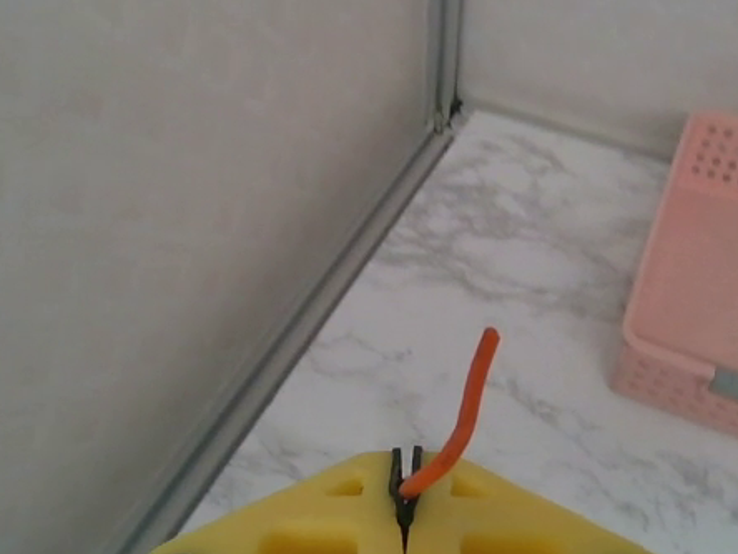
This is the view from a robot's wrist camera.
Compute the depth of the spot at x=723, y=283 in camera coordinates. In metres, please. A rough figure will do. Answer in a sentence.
The spot at x=723, y=283 lies at roughly 0.56 metres from the camera.

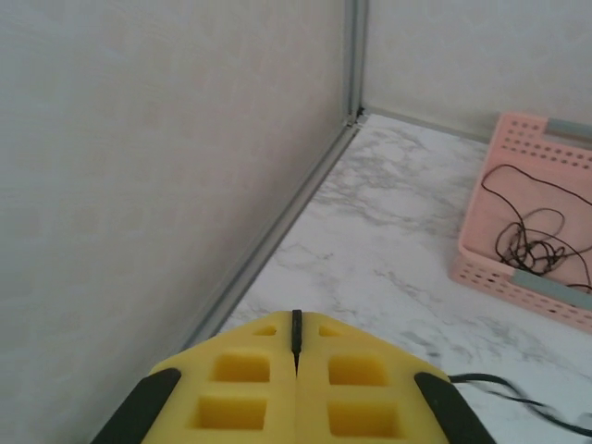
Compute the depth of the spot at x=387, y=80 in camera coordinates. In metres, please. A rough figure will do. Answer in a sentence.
The spot at x=387, y=80 lies at roughly 0.69 metres from the camera.

